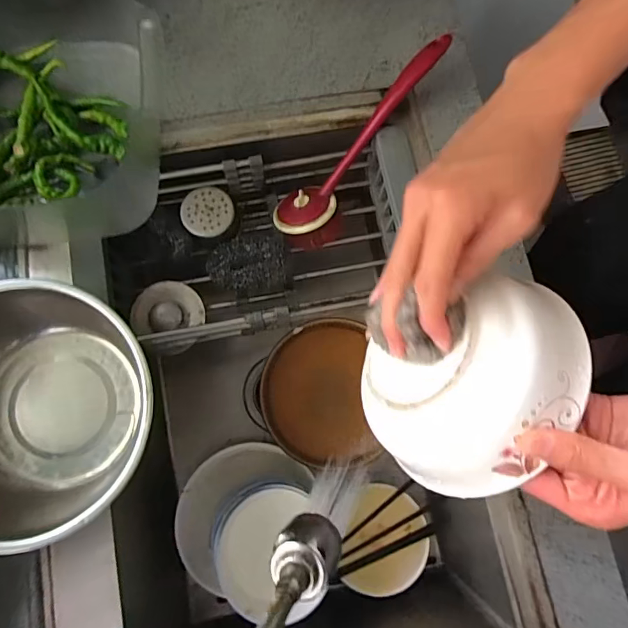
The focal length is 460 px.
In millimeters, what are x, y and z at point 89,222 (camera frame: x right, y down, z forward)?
(-223, -90, 456)

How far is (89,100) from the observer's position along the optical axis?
48.2 centimetres

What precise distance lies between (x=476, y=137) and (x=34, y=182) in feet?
1.406

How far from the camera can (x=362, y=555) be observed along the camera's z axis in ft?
1.790

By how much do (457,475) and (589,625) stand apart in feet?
0.936

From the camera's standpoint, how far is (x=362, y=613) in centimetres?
51.6

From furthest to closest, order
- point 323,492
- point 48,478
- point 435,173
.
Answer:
point 323,492, point 48,478, point 435,173

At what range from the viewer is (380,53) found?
0.540 m

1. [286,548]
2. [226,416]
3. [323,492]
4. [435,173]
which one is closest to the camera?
[435,173]

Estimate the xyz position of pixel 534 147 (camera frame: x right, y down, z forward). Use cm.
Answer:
(12.1, -9.2, 25.3)

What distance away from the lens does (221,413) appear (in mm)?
719

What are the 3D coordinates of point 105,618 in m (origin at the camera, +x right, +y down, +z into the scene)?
(-0.201, 0.292, 0.442)

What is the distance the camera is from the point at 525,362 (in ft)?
0.904

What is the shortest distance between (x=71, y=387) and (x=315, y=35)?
0.473 meters

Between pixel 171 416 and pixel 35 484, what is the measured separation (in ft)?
0.831

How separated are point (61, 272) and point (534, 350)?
0.479 m

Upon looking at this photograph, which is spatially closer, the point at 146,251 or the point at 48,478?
the point at 48,478

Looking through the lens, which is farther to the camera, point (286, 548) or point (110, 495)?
point (110, 495)

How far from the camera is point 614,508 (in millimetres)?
265

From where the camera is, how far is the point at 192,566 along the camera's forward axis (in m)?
0.504

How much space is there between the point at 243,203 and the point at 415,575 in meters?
0.495

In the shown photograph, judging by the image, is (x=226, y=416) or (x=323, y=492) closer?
(x=323, y=492)

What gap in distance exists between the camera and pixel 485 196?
0.250 m
